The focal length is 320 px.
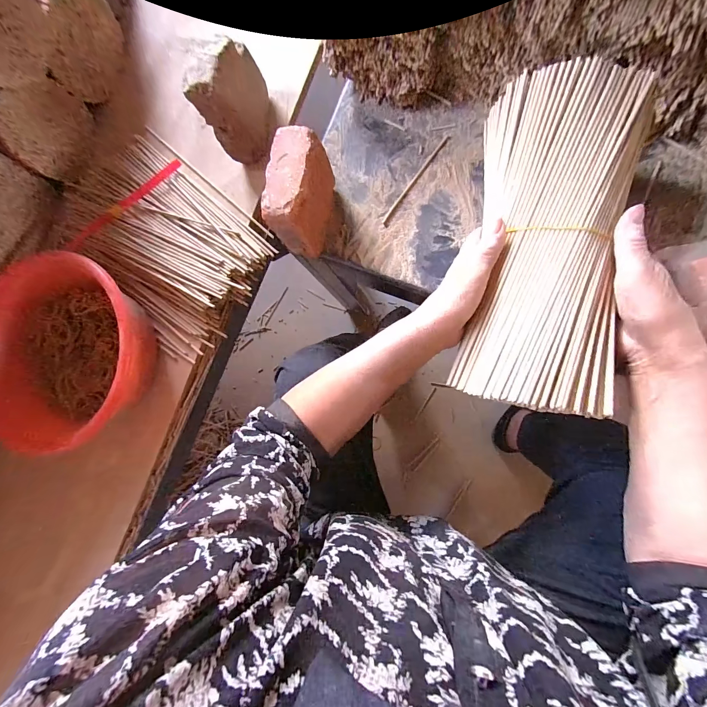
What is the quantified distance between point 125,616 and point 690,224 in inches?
24.82

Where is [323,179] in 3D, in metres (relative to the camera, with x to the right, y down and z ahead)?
(-0.040, -0.233, 0.430)

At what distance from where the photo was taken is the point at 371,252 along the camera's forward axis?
0.464 metres

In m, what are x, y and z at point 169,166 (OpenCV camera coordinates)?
(-0.288, -0.293, 0.503)

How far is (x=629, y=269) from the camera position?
27.7cm

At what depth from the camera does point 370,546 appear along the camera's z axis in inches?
11.12

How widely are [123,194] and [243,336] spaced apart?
0.494 metres

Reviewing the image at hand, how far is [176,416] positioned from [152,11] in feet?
2.202

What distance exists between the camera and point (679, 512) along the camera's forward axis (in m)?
0.281

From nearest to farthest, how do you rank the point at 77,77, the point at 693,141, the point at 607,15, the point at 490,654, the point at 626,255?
the point at 490,654 → the point at 626,255 → the point at 607,15 → the point at 693,141 → the point at 77,77

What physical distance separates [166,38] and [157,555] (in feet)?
2.494

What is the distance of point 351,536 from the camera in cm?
28.6

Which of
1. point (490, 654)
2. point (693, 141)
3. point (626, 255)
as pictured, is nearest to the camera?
point (490, 654)

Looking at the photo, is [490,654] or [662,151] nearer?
[490,654]

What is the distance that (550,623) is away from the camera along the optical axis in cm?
26.2

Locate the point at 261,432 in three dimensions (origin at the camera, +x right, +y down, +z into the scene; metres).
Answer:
(-0.094, 0.081, 0.329)

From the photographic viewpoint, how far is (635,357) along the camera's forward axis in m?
0.295

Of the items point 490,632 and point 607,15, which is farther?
point 607,15

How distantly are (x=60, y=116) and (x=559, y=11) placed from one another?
0.692 m

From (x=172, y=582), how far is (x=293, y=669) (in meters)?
0.075

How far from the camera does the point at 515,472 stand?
0.777 metres

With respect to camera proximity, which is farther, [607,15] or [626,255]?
[607,15]

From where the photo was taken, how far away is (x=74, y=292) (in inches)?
18.28
